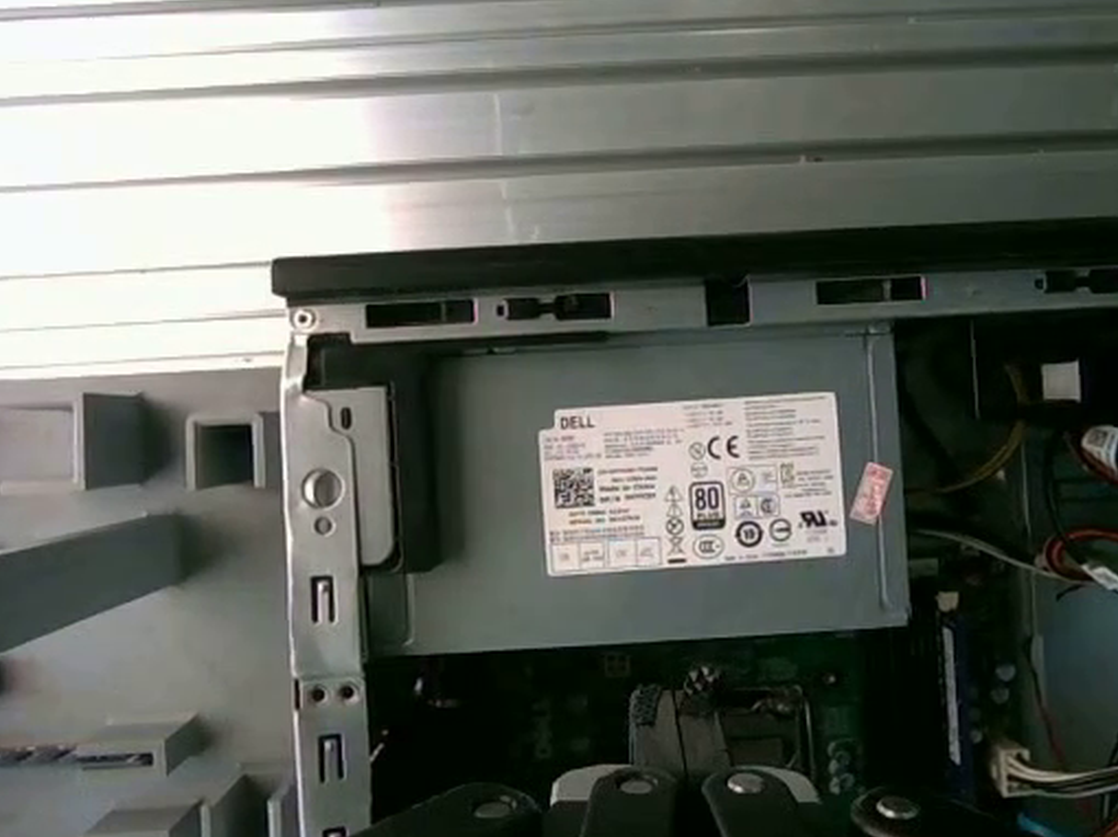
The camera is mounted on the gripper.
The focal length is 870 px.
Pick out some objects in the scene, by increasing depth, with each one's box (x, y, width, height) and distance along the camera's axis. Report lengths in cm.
- grey power supply unit: [368, 331, 540, 324], 22.2 cm
- green circuit board: [370, 633, 494, 178], 36.0 cm

